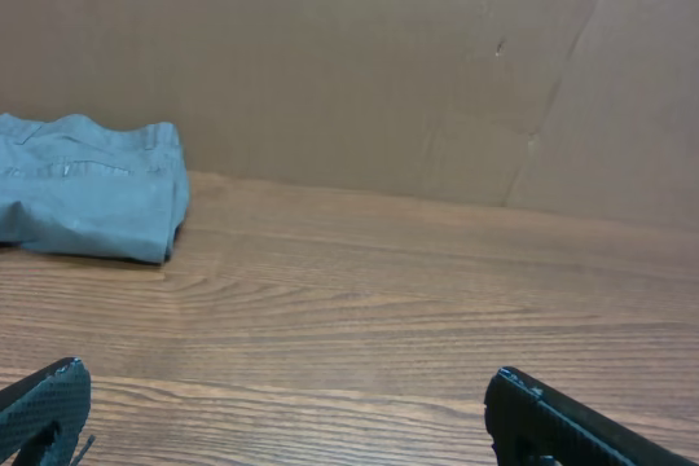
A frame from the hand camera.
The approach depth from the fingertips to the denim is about 33cm.
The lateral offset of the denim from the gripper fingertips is 23cm to the left.
